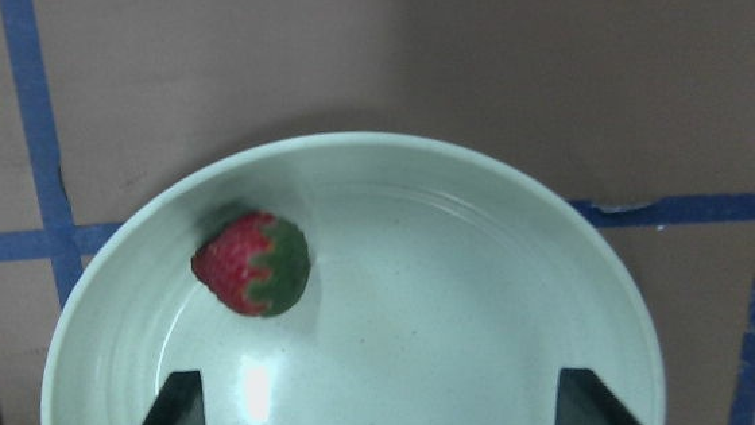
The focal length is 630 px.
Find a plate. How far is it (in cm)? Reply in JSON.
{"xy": [382, 412], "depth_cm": 21.9}
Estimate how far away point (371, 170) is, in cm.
18.3
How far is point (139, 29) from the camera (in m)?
0.19
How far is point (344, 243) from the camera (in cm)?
20.0
